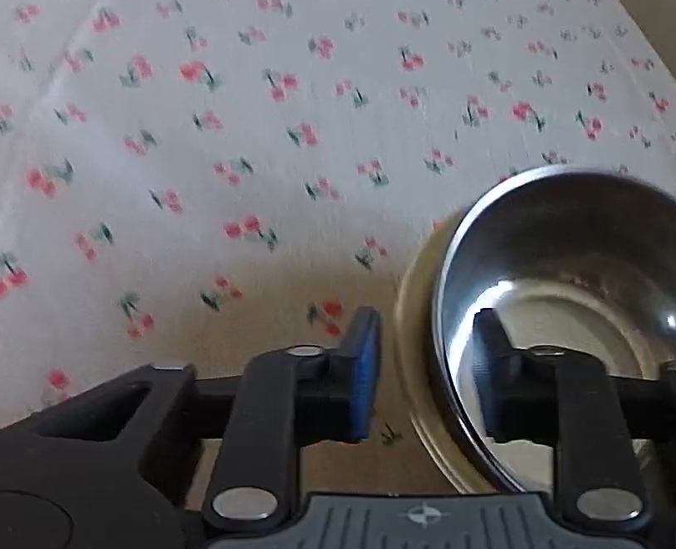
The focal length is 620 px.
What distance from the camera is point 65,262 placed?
0.180m

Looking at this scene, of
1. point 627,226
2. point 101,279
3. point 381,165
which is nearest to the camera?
point 627,226

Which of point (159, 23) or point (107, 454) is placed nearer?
point (107, 454)

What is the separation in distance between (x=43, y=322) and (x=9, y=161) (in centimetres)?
6.7

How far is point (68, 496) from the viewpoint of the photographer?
0.065m

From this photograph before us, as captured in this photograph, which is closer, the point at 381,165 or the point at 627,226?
the point at 627,226

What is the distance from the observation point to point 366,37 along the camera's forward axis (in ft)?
0.913

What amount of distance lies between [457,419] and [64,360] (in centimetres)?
11.1

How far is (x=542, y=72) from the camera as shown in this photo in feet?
0.950

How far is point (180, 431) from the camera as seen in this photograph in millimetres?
87

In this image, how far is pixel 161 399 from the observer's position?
88 millimetres

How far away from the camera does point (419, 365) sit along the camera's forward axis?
0.396 feet

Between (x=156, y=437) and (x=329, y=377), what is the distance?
0.032 m

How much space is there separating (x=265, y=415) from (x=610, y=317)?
11.9cm

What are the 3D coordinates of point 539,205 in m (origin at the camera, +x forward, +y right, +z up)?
(0.154, 0.052, 0.017)

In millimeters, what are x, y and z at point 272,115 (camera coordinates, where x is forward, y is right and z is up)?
(234, -26, 60)

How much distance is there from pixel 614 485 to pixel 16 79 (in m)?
0.246

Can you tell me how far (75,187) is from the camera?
0.645ft

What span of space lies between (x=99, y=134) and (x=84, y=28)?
0.070m

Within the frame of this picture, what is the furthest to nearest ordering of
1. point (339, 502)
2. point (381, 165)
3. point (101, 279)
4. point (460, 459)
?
point (381, 165)
point (101, 279)
point (460, 459)
point (339, 502)

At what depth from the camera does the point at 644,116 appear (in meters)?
0.285

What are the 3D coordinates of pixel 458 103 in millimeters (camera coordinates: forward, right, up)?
(259, 51, 74)
